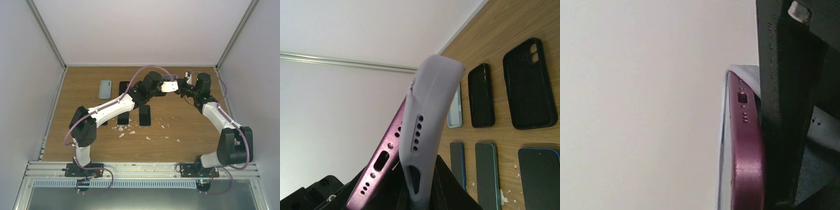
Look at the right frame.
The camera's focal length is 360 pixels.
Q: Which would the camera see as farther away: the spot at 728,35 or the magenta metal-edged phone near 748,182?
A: the spot at 728,35
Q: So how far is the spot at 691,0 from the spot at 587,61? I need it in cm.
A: 17.7cm
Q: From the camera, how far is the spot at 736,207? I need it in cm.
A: 8.2cm
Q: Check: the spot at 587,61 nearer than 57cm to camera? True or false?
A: true
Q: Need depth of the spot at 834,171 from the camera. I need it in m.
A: 0.087m
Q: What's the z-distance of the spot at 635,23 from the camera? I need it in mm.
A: 490mm
